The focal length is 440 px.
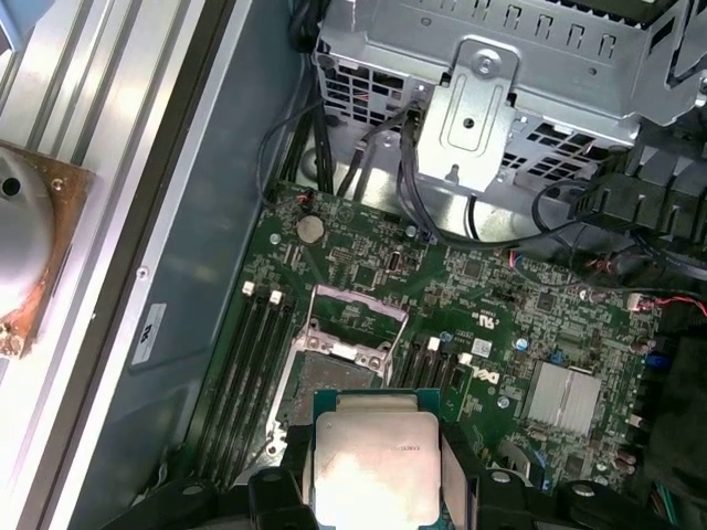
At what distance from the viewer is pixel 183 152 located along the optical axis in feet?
0.585

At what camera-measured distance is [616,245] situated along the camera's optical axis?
0.315 meters

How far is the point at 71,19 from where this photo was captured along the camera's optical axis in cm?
36.2

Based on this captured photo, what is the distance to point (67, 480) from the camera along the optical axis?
6.62 inches

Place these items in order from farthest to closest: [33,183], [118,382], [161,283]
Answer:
[33,183]
[161,283]
[118,382]

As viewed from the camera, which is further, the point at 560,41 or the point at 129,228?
the point at 560,41

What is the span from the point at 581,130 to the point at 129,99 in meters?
0.337

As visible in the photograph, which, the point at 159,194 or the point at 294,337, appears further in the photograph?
the point at 294,337

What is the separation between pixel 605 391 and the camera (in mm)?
315

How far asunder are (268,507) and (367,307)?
0.232 m

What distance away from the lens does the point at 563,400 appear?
1.002 feet

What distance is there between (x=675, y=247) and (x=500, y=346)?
0.125 m

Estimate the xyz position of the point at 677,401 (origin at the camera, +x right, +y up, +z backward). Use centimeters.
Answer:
(20.9, -8.4, -27.7)

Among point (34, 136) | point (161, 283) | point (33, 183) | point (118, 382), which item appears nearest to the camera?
point (118, 382)

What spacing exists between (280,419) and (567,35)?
0.306m

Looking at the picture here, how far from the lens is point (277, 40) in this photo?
9.91 inches

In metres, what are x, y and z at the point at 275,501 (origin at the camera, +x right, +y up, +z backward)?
(-0.016, -0.050, -0.095)

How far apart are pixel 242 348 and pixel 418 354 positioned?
12.7cm

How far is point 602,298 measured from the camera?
12.59 inches

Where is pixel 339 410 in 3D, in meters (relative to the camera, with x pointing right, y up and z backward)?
(-0.004, -0.050, -0.156)

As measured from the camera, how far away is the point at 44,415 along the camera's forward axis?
1.106 feet

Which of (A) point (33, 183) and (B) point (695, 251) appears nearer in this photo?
(B) point (695, 251)

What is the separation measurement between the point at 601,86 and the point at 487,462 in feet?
0.807
